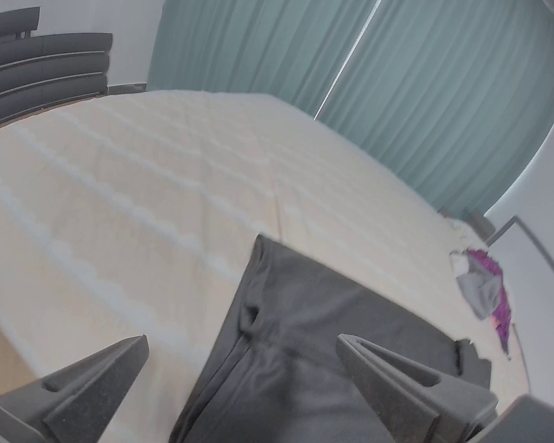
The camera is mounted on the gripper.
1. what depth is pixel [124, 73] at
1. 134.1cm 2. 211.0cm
1
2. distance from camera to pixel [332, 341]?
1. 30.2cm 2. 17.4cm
2
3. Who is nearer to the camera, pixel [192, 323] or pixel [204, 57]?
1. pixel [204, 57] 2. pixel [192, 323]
2
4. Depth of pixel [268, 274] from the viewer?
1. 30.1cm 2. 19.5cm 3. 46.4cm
2
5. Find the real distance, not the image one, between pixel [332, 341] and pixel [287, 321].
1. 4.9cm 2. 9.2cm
1
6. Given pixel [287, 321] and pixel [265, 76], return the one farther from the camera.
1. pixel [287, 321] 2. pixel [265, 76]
2
